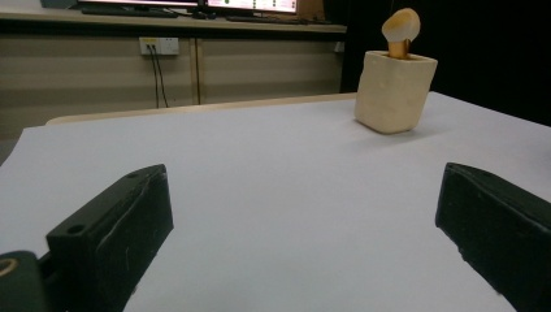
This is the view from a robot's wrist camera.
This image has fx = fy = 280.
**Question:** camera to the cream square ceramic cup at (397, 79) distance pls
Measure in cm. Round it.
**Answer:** 38 centimetres.

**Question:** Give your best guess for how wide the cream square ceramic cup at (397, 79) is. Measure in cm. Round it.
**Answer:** 10 centimetres.

